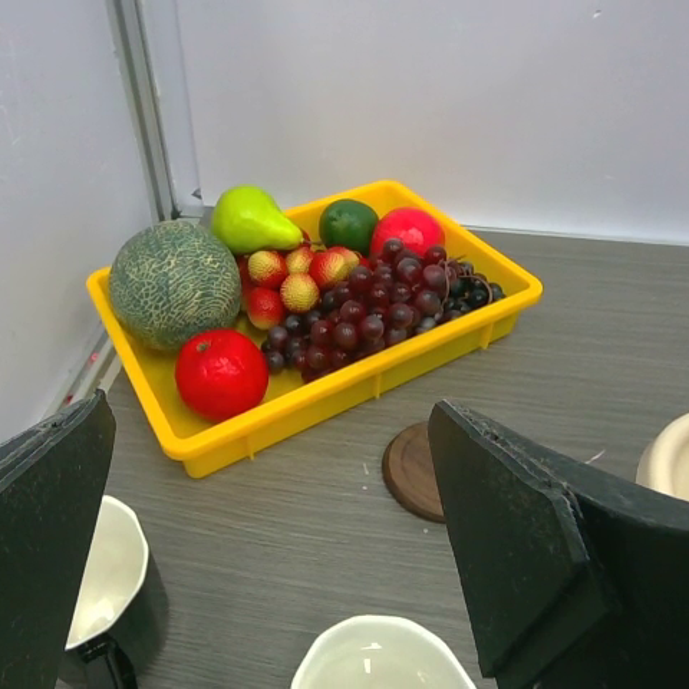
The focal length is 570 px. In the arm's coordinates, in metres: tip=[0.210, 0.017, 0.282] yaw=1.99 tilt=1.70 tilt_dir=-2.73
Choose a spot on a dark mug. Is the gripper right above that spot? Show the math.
Dark mug: at (118, 630)
Spot straight below the gripper: below the picture
Offset right in the picture ≈ -0.086 m
Offset up in the picture ≈ 0.013 m
Picture right, in the arm's axes = (cos(yaw), sin(yaw)) = (cos(1.99), sin(1.99)) = (-0.407, 0.913)
Picture up, in the arm's axes = (-sin(yaw), cos(yaw)) = (-0.913, -0.407)
Move = offset right × picture right + offset up × picture up = -0.086 × (-0.407, 0.913) + 0.013 × (-0.913, -0.407) = (0.023, -0.084) m
Target = tip + move = (0.210, 0.017) + (0.023, -0.084) = (0.233, -0.067) m
Distance to move = √(0.023² + (-0.084)²) = 0.087 m
Lined up (within 0.02 m)? 0.087 ≥ 0.02, so no
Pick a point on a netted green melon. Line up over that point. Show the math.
Netted green melon: at (175, 280)
Spot straight below the gripper: below the picture
Offset right in the picture ≈ -0.090 m
Offset up in the picture ≈ 0.285 m
Picture right, in the arm's axes = (cos(yaw), sin(yaw)) = (cos(1.99), sin(1.99)) = (-0.407, 0.913)
Picture up, in the arm's axes = (-sin(yaw), cos(yaw)) = (-0.913, -0.407)
Move = offset right × picture right + offset up × picture up = -0.090 × (-0.407, 0.913) + 0.285 × (-0.913, -0.407) = (-0.224, -0.198) m
Target = tip + move = (0.210, 0.017) + (-0.224, -0.198) = (-0.014, -0.181) m
Distance to move = √((-0.224)² + (-0.198)²) = 0.299 m
Lined up to begin with (within 0.02 m)? 0.299 ≥ 0.02, so no
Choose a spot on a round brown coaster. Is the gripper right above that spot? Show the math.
Round brown coaster: at (408, 472)
Spot straight below the gripper: below the picture
Offset right in the picture ≈ 0.092 m
Offset up in the picture ≈ 0.155 m
Picture right, in the arm's axes = (cos(yaw), sin(yaw)) = (cos(1.99), sin(1.99)) = (-0.407, 0.913)
Picture up, in the arm's axes = (-sin(yaw), cos(yaw)) = (-0.913, -0.407)
Move = offset right × picture right + offset up × picture up = 0.092 × (-0.407, 0.913) + 0.155 × (-0.913, -0.407) = (-0.179, 0.021) m
Target = tip + move = (0.210, 0.017) + (-0.179, 0.021) = (0.031, 0.038) m
Distance to move = √((-0.179)² + 0.021²) = 0.180 m
Lined up (within 0.02 m)? 0.180 ≥ 0.02, so no
